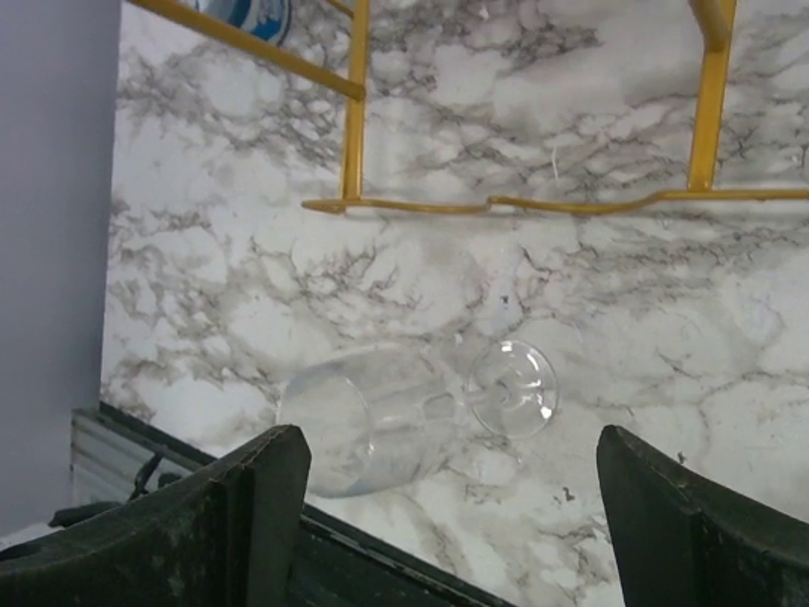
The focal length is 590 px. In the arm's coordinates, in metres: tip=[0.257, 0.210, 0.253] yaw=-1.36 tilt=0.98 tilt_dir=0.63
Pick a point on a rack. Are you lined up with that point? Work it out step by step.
Rack: at (702, 149)
Going straight down, the gripper lands at: (673, 391)
Error right in the picture ≈ 0.028 m
Error up in the picture ≈ 0.123 m
Picture right, in the arm's axes = (cos(yaw), sin(yaw)) = (cos(-1.36), sin(-1.36)) = (0.209, -0.978)
Picture up, in the arm's axes = (-sin(yaw), cos(yaw)) = (0.978, 0.209)
Move = error right × picture right + error up × picture up = 0.028 × (0.209, -0.978) + 0.123 × (0.978, 0.209) = (0.126, -0.002) m
Target = tip + move = (0.257, 0.210) + (0.126, -0.002) = (0.383, 0.208) m
Distance to move = √(0.126² + (-0.002)²) = 0.126 m
Lined up (within 0.02 m)? 0.126 ≥ 0.02, so no
